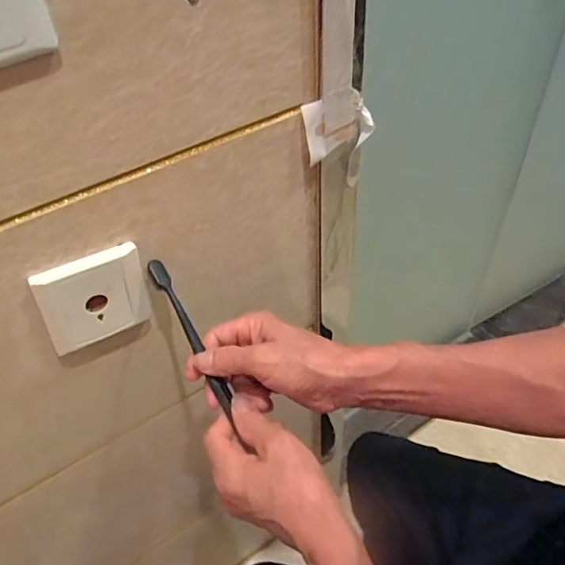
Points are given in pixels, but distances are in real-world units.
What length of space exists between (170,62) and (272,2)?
8.6 centimetres

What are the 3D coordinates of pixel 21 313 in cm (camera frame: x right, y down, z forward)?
(-19.9, 2.3, 36.2)

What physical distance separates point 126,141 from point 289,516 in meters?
0.271

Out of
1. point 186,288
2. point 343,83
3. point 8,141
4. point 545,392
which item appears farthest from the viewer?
point 186,288

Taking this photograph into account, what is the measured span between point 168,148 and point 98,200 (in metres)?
0.063

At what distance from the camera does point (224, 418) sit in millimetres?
378

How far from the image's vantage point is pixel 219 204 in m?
0.416

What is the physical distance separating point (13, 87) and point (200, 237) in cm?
19.1

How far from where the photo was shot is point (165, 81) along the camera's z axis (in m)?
0.321

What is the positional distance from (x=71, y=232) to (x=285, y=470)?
222 mm

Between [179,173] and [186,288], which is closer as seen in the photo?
[179,173]

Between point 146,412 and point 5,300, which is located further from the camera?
point 146,412

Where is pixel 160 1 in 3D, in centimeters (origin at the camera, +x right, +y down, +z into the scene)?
(-7.7, -17.4, 29.1)

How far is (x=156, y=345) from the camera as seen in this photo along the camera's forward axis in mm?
468

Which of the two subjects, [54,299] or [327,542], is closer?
[327,542]

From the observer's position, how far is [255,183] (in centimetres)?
42.7

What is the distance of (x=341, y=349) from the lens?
0.371 metres

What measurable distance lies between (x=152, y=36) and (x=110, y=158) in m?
0.085

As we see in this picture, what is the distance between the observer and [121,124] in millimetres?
321

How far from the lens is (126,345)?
44.4 centimetres

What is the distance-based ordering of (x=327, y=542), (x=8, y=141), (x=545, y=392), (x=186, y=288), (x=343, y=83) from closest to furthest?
(x=8, y=141)
(x=327, y=542)
(x=545, y=392)
(x=343, y=83)
(x=186, y=288)

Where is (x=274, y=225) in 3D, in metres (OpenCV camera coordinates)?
(-0.010, -0.057, 0.478)

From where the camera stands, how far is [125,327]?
41.6 centimetres
